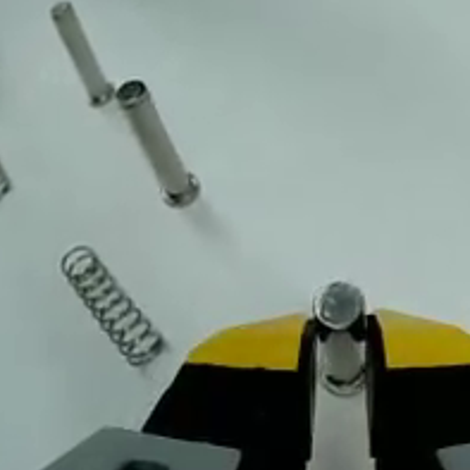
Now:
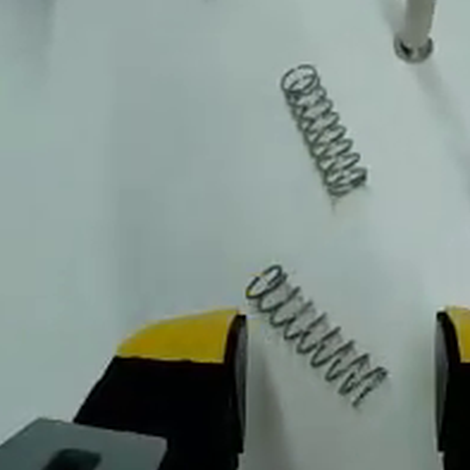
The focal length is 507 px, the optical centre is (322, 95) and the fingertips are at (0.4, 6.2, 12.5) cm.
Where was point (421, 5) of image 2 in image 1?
[160, 151]
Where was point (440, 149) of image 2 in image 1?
[228, 281]
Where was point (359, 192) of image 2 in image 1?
[161, 354]
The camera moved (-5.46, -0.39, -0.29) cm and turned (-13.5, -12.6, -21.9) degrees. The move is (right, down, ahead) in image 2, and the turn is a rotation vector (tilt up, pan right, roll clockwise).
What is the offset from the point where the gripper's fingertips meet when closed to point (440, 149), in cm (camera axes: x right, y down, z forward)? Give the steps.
Same point in image 1: (228, 281)
Lens distortion: too large to triangulate
Depth by eye ≈ 19.0 cm
Right of the camera = (x - centre x) · depth / focal length = (440 - 322) · 19.0 / 507 = 4.4 cm
Down from the camera = (y - centre y) · depth / focal length = (149 - 95) · 19.0 / 507 = 2.0 cm
From the fingertips = (right, down, depth) - fingertips = (4.4, 2.0, 19.0) - (0.4, 6.2, 12.5) = (4.0, -4.2, 6.5) cm
Between the fingers? no
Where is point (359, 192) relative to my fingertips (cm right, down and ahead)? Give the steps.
Same point in image 1: (161, 354)
Lens distortion: too large to triangulate
Depth by eye ≈ 18.0 cm
Right of the camera = (x - centre x) · depth / focal length = (359 - 322) · 18.0 / 507 = 1.3 cm
Down from the camera = (y - centre y) · depth / focal length = (192 - 95) · 18.0 / 507 = 3.4 cm
From the fingertips = (right, down, depth) - fingertips = (1.3, 3.4, 18.0) - (0.4, 6.2, 12.5) = (0.9, -2.8, 5.5) cm
Between the fingers? no
